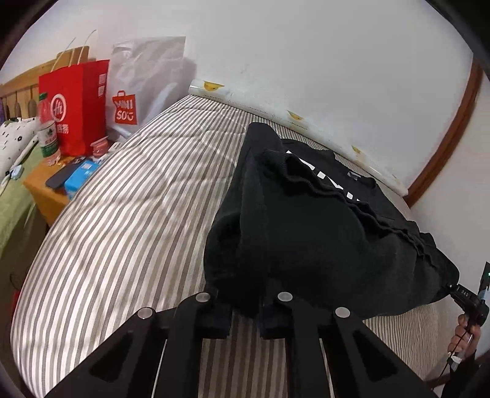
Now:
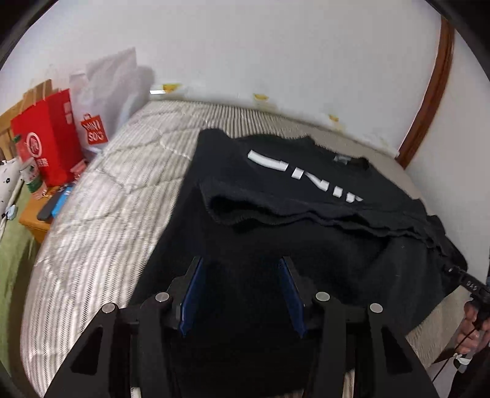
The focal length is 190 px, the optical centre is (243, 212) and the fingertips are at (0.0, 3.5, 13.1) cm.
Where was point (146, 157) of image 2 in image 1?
[188, 149]
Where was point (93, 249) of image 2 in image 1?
[127, 234]
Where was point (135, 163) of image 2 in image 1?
[176, 153]
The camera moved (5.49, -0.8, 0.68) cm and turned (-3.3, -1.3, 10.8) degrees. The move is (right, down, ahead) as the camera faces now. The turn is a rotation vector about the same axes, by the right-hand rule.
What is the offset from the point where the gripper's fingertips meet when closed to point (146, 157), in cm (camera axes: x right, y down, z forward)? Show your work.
Match in image 1: (188, 149)
Lens distortion: too large to triangulate
Estimated depth ≈ 25.1 cm
Right of the camera ≈ -14.6 cm
Down from the camera ≈ -8.3 cm
Offset = (right, down, depth) - fingertips = (-14.6, -8.3, 25.1) - (0.0, 3.5, 13.1) = (-14.6, -11.8, 12.0) cm
Would the fingertips close on that exact spot? no
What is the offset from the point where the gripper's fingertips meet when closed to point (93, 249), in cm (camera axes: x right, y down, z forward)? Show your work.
Match in image 1: (127, 234)
Lens distortion: too large to triangulate
Estimated depth ≈ 14.6 cm
Right of the camera ≈ -15.3 cm
Down from the camera ≈ 3.8 cm
Offset = (right, down, depth) - fingertips = (-15.3, 3.8, 14.6) - (0.0, 3.5, 13.1) = (-15.3, 0.3, 1.5) cm
Would the fingertips close on that exact spot? no
